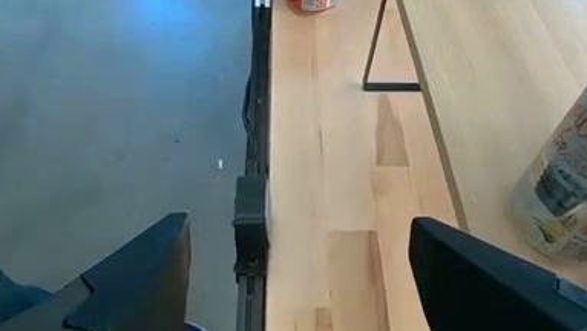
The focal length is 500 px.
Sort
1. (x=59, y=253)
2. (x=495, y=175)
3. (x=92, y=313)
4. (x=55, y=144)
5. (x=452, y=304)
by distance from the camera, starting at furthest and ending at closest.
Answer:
(x=55, y=144), (x=59, y=253), (x=495, y=175), (x=452, y=304), (x=92, y=313)

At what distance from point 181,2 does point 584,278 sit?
2.00m

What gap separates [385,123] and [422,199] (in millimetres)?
94

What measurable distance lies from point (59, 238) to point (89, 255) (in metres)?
0.11

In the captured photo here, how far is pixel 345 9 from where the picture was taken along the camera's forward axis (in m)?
0.62

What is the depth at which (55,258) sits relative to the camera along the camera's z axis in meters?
1.32

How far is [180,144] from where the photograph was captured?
157.0 centimetres

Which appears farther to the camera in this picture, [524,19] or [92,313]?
[524,19]

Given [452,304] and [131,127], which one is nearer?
[452,304]

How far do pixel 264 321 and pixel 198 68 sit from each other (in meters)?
1.51

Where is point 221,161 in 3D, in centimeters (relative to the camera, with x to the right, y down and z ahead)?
(-22.6, -1.3, 153.6)

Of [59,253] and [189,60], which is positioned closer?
[59,253]

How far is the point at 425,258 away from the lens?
10.1cm

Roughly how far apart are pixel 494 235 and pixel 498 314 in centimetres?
21.1

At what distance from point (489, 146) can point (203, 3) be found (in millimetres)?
1891

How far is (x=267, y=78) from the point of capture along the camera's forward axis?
1.793 ft

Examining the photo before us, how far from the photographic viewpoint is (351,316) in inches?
15.45

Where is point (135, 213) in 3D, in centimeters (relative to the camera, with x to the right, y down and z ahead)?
(-45.6, 13.8, 141.2)

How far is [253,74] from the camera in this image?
0.55 meters

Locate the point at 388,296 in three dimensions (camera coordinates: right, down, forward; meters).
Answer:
(0.075, 0.104, 0.404)

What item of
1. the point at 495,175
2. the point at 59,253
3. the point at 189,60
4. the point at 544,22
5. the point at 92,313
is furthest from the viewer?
the point at 189,60

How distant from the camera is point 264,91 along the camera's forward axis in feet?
1.76

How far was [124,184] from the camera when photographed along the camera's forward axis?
4.816 feet
